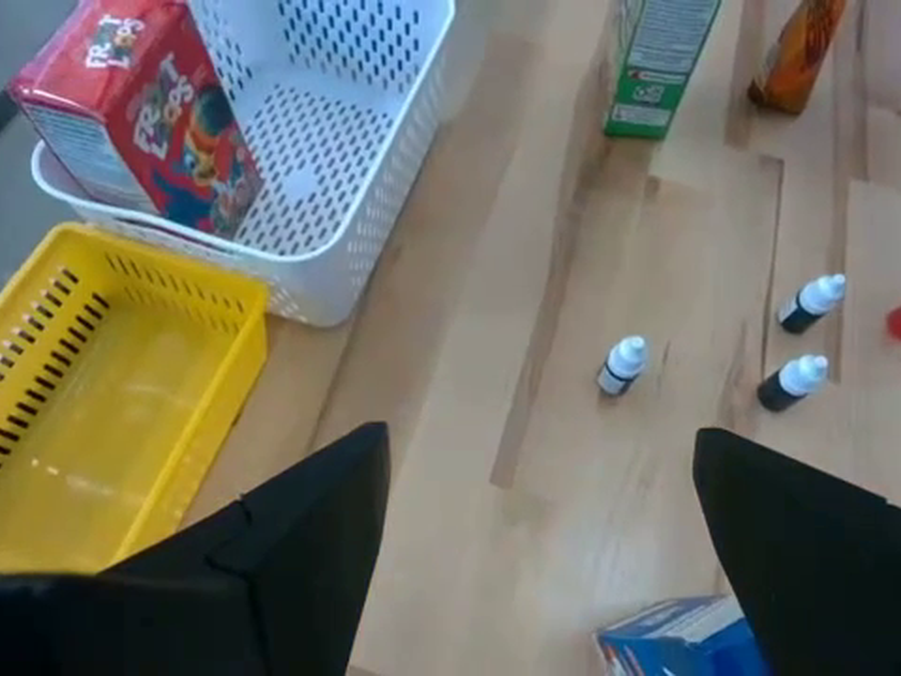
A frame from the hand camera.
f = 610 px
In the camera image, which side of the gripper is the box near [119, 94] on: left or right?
left

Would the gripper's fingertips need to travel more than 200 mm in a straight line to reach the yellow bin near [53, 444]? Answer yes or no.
yes

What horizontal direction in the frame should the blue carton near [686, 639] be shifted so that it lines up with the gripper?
left

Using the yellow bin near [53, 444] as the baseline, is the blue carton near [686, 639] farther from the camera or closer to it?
closer

